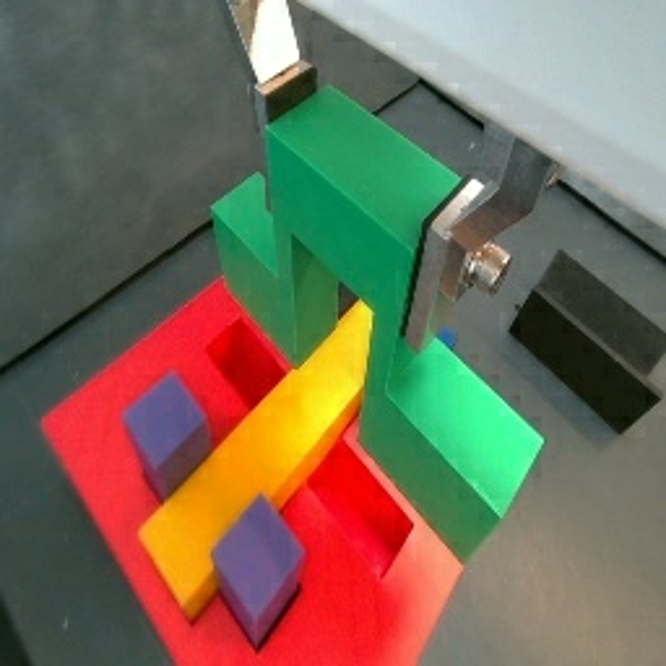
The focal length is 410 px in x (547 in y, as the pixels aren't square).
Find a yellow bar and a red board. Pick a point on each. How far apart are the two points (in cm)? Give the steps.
Yellow bar: pixel (284, 438), depth ≈ 23.4 cm
Red board: pixel (344, 612), depth ≈ 22.2 cm
Gap across the image ≈ 7.7 cm
Depth gap = 23.4 - 22.2 = 1.2 cm
Straight-line distance = √(gap across the image² + depth gap²) = √(7.7² + 1.2²) = 7.8 cm
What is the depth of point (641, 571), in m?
0.310
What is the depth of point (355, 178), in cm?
12.8
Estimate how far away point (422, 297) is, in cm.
12.0
